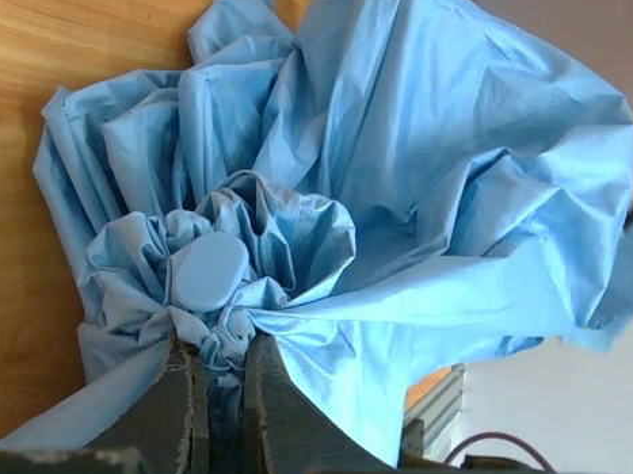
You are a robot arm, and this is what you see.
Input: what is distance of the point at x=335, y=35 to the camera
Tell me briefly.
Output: 24.0 centimetres from the camera.
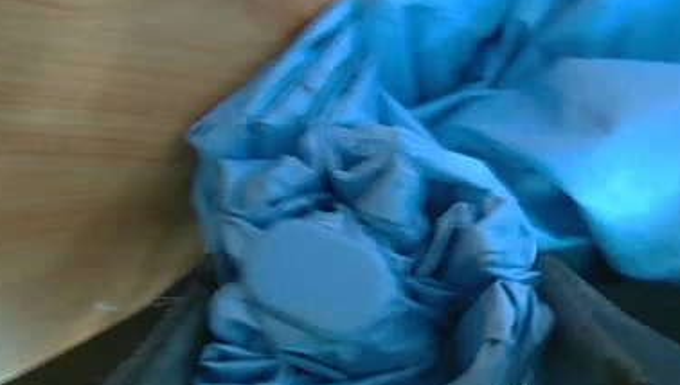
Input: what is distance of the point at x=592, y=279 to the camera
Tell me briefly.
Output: 16.1 centimetres from the camera.
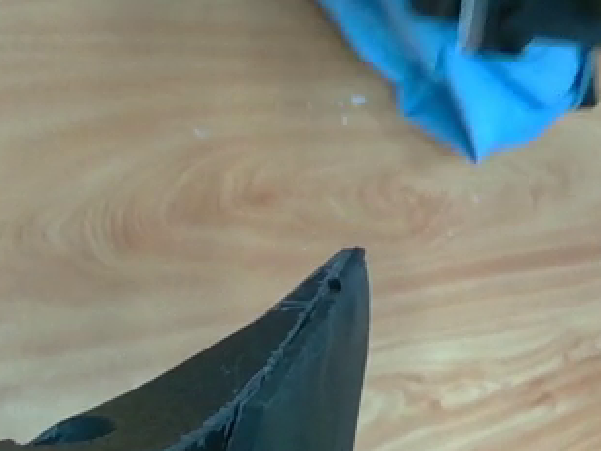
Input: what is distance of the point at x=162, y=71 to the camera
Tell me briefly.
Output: 32.6 centimetres from the camera.
